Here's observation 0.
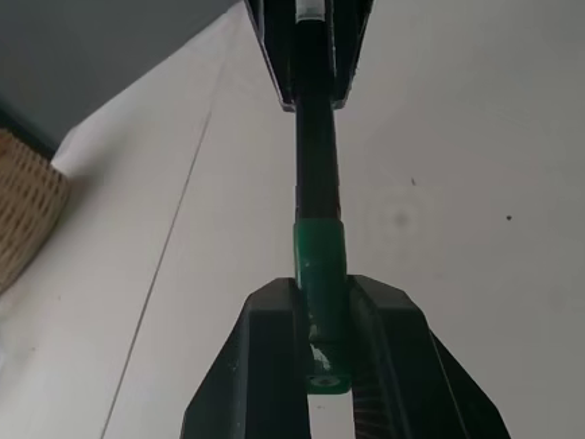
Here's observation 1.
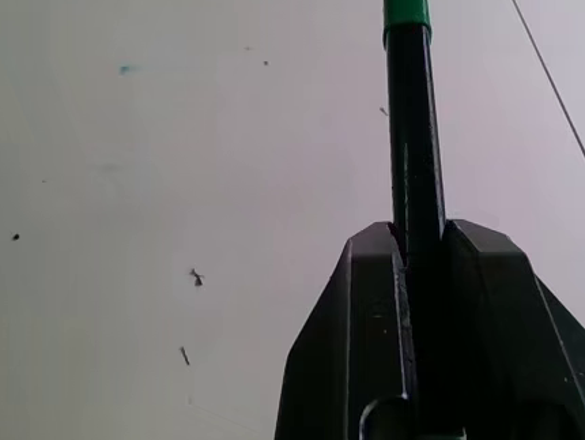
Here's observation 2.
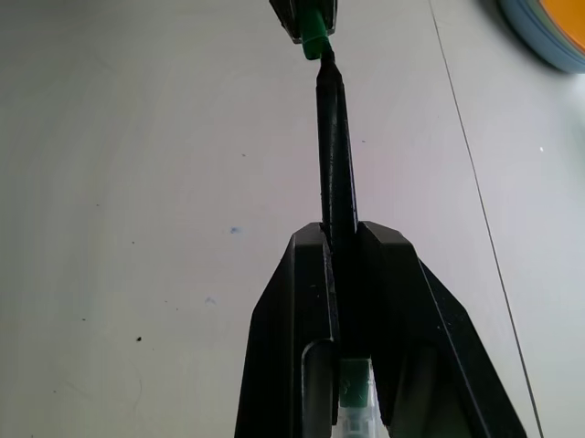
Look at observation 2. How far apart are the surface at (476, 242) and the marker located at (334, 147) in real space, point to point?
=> 228 mm.
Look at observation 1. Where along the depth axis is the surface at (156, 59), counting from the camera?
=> 201 mm.
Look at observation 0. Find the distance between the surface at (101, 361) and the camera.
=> 319 mm.
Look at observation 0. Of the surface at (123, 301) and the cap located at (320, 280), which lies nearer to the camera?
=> The cap located at (320, 280).
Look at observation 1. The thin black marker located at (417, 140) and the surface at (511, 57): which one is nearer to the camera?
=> The thin black marker located at (417, 140).
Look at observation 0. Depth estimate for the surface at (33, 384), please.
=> 361 mm.
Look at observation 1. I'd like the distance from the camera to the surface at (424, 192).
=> 91 mm.
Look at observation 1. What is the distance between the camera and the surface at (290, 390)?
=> 63 mm.
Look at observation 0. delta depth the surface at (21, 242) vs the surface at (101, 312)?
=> 145 mm.
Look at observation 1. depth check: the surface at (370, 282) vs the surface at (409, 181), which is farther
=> The surface at (409, 181).
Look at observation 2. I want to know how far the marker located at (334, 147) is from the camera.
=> 96 mm.
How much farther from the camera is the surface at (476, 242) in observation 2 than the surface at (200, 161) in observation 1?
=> 87 mm.
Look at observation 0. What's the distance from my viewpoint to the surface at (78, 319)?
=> 378 mm.
